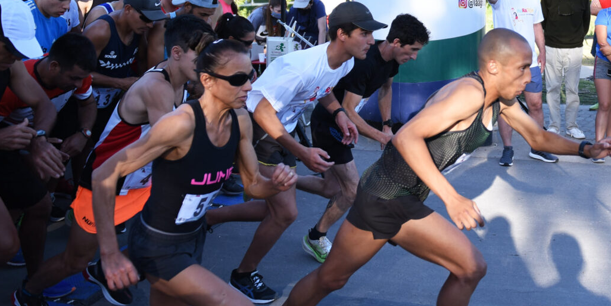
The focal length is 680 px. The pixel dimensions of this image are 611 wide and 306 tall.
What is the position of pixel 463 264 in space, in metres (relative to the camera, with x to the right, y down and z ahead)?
(0.74, 0.52, 3.24)

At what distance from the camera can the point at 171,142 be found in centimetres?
281

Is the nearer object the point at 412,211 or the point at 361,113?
the point at 412,211

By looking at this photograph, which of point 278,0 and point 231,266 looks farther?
point 278,0

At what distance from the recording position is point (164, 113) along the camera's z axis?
3521 millimetres

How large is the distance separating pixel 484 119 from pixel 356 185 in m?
1.69

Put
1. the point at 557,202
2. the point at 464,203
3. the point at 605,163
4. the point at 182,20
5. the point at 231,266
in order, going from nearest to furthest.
1. the point at 464,203
2. the point at 182,20
3. the point at 231,266
4. the point at 557,202
5. the point at 605,163

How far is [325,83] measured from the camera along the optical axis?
15.0 feet

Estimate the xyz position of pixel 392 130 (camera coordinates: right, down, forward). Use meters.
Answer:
(1.09, -0.28, 8.59)

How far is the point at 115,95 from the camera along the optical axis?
5262 mm

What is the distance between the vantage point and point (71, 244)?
3.69 m

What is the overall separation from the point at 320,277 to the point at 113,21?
261cm

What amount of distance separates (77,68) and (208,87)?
133cm

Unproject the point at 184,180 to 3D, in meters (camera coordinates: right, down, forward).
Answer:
(-0.51, 0.12, 2.89)

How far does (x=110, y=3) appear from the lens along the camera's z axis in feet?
19.4

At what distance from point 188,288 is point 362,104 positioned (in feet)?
17.3

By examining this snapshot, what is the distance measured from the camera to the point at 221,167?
299cm

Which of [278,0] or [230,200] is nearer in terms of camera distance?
[230,200]

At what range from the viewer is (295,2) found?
31.4 ft

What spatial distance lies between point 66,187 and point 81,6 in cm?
190

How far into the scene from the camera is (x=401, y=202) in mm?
3320

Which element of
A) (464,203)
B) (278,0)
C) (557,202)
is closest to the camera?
(464,203)

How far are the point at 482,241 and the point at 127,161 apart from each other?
339 cm
